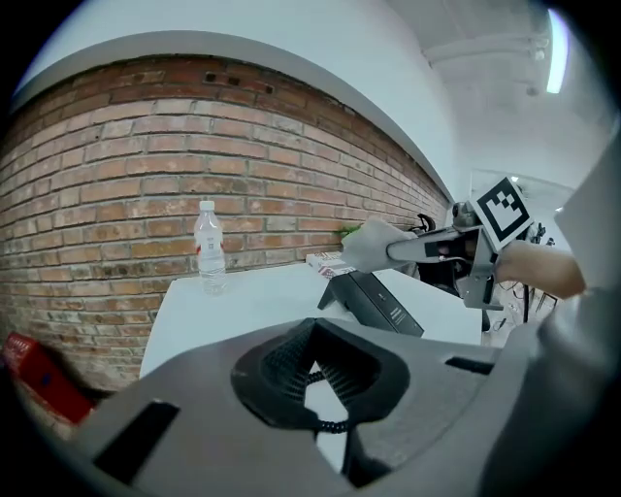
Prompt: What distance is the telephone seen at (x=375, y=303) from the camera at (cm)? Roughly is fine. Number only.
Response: 26

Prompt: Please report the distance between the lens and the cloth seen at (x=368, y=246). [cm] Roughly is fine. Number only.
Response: 23

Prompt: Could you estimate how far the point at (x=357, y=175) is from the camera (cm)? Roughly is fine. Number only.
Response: 64

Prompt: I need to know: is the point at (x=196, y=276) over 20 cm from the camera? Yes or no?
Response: yes

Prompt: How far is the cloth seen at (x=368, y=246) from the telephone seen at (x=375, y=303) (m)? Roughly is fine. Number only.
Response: 0.11

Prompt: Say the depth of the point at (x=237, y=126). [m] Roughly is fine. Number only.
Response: 0.34

